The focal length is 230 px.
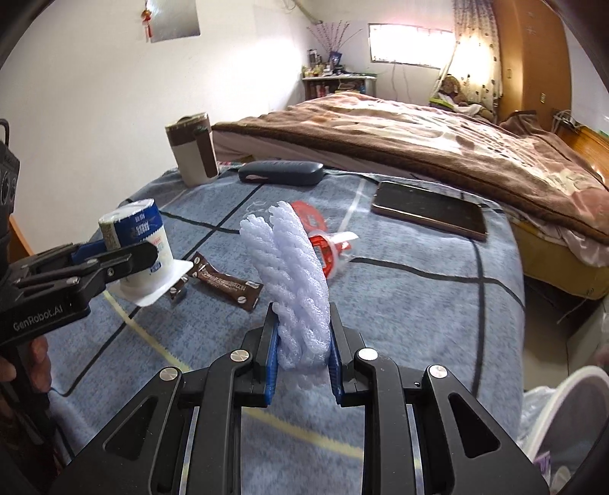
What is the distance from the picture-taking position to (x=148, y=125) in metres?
0.99

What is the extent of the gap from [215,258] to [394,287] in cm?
18.3

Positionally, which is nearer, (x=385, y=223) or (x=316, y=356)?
(x=316, y=356)

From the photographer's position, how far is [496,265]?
0.18m

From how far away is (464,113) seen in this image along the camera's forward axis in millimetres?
1445

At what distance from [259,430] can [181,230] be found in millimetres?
270

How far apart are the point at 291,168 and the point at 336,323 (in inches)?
11.55

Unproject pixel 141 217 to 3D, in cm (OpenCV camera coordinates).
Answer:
(-10.0, -2.3, 12.6)

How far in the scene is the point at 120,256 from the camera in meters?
0.11

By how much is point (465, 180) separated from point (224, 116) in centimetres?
158.5

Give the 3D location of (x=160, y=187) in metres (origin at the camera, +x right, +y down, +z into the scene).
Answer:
(-0.275, -0.132, 0.399)

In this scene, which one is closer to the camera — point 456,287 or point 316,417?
point 316,417

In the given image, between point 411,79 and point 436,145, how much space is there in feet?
6.57

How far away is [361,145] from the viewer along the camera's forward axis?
0.57m

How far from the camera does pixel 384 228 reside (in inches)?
9.72

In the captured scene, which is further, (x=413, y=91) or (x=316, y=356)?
(x=413, y=91)

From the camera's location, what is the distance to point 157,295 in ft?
0.46

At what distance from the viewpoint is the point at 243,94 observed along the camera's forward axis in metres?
1.49

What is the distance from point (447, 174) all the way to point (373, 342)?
0.53 m

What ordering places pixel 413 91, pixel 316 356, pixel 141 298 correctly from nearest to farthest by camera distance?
pixel 316 356 < pixel 141 298 < pixel 413 91

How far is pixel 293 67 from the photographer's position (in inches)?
71.93

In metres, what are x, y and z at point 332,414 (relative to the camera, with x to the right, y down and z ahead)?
(0.022, 0.102, 0.123)

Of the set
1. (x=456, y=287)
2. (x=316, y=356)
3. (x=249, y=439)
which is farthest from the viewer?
(x=456, y=287)
